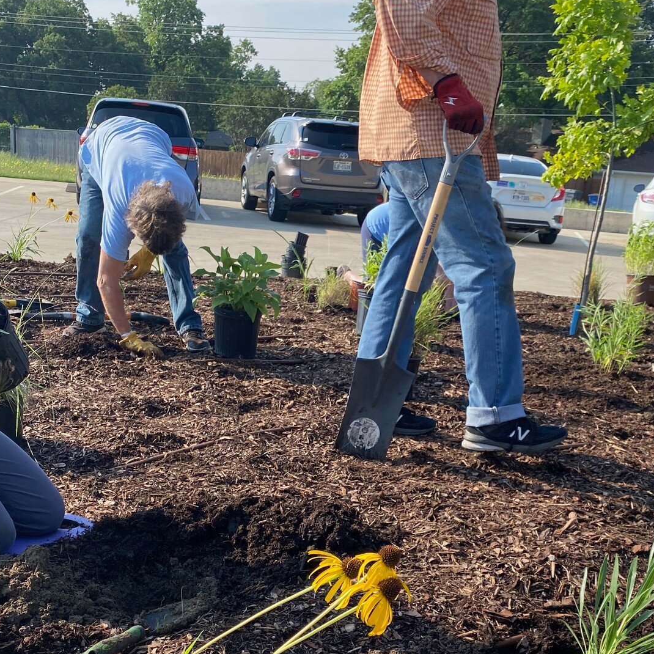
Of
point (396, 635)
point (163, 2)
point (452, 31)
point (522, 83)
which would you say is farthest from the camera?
point (163, 2)

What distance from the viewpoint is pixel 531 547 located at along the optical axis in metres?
2.61

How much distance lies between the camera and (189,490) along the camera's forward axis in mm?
2923

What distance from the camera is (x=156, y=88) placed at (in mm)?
54685

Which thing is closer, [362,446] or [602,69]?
[362,446]

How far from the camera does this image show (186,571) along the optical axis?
8.00ft

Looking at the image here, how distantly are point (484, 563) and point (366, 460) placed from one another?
89 centimetres

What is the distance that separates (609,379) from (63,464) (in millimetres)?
3201

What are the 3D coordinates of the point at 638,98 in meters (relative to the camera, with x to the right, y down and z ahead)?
(2.46, -1.80, 6.11)

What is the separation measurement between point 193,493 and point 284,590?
700mm

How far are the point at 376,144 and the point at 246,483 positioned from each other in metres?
1.58

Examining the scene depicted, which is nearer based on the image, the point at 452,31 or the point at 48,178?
the point at 452,31

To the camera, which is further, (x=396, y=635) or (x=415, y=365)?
(x=415, y=365)

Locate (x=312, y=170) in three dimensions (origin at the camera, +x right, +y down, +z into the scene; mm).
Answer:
(-257, -2804, 13821)

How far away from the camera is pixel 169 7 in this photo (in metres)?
64.0

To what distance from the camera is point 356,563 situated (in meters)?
1.54

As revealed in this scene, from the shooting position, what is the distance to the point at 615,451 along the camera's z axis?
3.60 meters

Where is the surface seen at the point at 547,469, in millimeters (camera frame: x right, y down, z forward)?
(939, 606, 3301)

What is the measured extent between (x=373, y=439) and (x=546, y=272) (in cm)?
792

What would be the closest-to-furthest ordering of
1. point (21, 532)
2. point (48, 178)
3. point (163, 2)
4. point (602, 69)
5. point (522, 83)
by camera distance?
point (21, 532) < point (602, 69) < point (48, 178) < point (522, 83) < point (163, 2)

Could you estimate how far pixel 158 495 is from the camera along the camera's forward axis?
2891 millimetres

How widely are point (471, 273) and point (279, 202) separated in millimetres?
11921

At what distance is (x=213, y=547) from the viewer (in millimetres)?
2545
